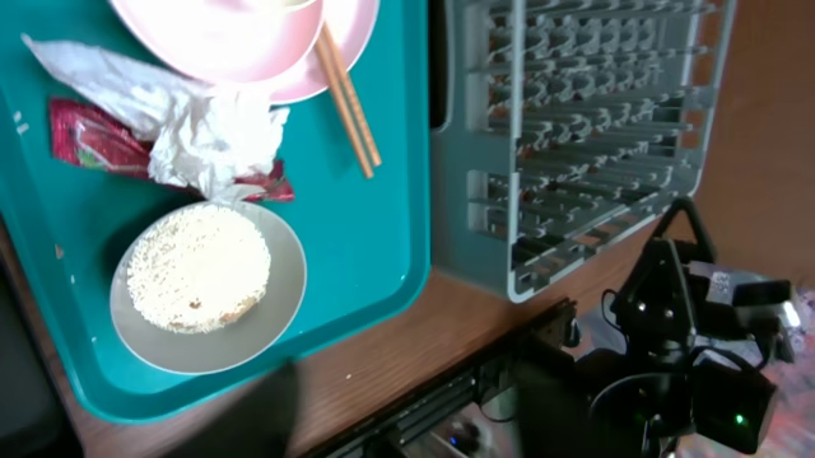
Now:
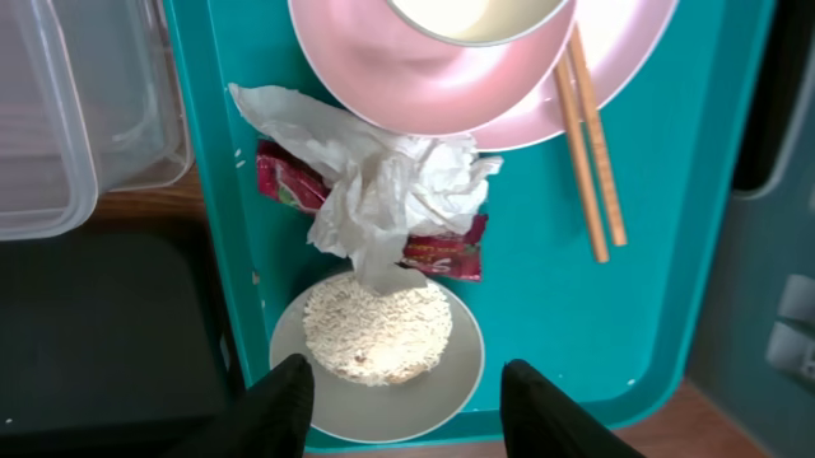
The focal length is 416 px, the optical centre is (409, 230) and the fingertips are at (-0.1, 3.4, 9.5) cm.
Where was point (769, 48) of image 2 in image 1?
[430, 36]
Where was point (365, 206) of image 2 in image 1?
[199, 139]
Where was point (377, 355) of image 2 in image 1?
[209, 297]
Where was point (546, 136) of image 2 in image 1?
[316, 92]
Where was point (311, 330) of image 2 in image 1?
[138, 290]
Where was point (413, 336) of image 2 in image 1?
[241, 269]
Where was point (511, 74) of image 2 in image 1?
[287, 42]
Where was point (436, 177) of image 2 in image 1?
[247, 120]
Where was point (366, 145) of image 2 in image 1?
[183, 95]
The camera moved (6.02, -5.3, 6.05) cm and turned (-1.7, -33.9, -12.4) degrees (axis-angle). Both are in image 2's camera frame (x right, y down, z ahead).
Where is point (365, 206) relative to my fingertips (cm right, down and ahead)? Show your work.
In image 1: (199, 139)
Lens distortion: small
Corrected for the turn = (199, 139) rotated by (1.7, 33.9, 12.4) degrees = (482, 121)
Shift in x = 482 - 365 = 117 px
Pixels from centre = 482 - 409 = 73 px
Depth = (focal length × move right - pixels from centre × move ahead) / shift = (416 × 6.02 - 73 × 6.05) / 117 = (2504.32 - 441.65) / 117 = 2062.67 / 117 = 17.6 cm
Right of the camera = (x - centre x) × depth / focal length = (365 - 409) × 17.6 / 416 = -1.9 cm
Down from the camera = (y - centre y) × depth / focal length = (206 - 230) × 17.6 / 416 = -1.0 cm
From the fingertips = (right, down, depth) - fingertips = (-1.9, -1.0, 17.6) - (-0.1, 3.4, 9.5) = (-1.8, -4.4, 8.1) cm
Would closing now pinch that exact spot? no
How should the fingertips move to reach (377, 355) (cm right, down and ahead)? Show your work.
In image 1: (209, 297)
Lens distortion: small
Corrected for the turn = (209, 297) rotated by (1.7, 33.9, 12.4) degrees = (460, 264)
Shift in y = 264 - 355 = -91 px
Pixels from centre = 264 - 230 = 34 px
Depth = (focal length × move down - pixels from centre × move ahead) / shift = (416 × (-5.3) - 34 × 6.05) / (-91) = (-2204.8 - 205.7) / (-91) = -2410.5 / (-91) = 26.5 cm
Right of the camera = (x - centre x) × depth / focal length = (377 - 409) × 26.5 / 416 = -2.0 cm
Down from the camera = (y - centre y) × depth / focal length = (355 - 230) × 26.5 / 416 = 8.0 cm
From the fingertips = (right, down, depth) - fingertips = (-2.0, 8.0, 26.5) - (-0.1, 3.4, 9.5) = (-1.9, 4.6, 17.0) cm
Would closing now pinch that exact spot? no
